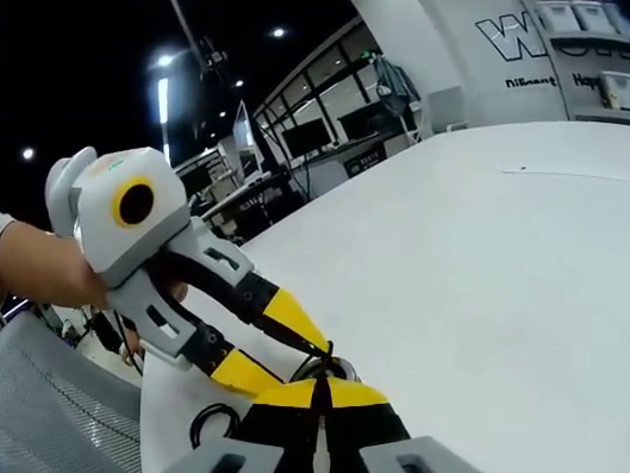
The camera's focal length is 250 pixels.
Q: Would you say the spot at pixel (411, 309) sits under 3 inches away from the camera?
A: No.
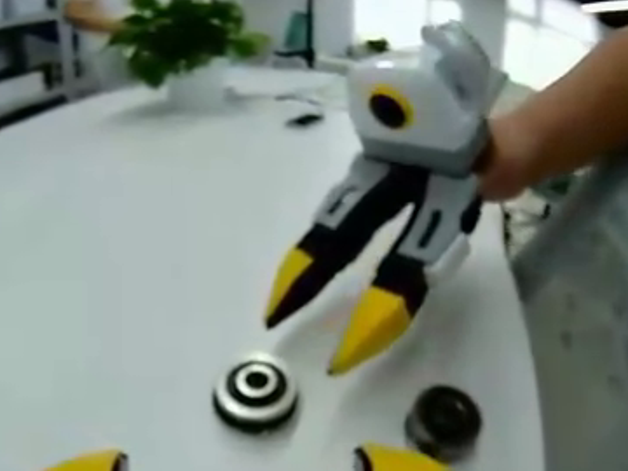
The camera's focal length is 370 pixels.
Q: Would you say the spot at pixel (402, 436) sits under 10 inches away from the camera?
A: Yes.
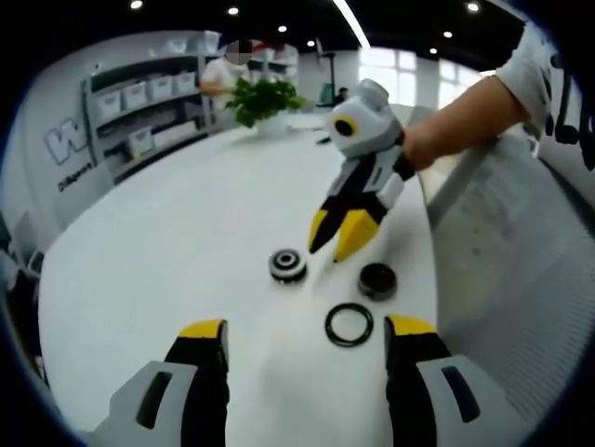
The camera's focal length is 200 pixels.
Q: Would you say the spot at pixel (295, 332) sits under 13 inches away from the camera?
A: Yes.
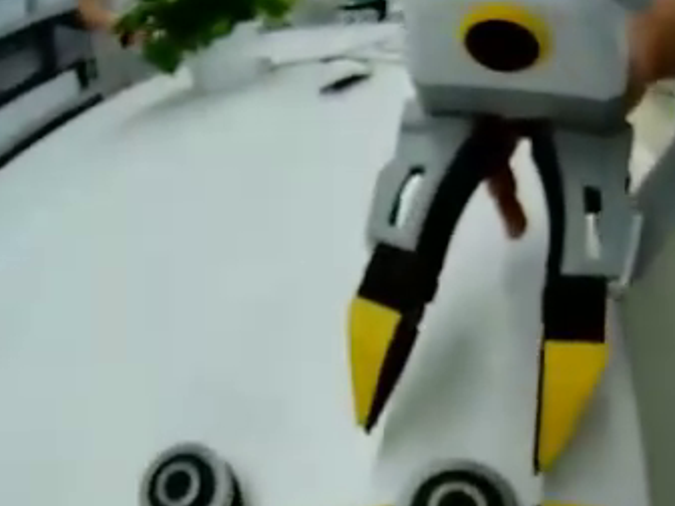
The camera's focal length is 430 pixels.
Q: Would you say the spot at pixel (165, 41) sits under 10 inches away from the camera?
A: No.
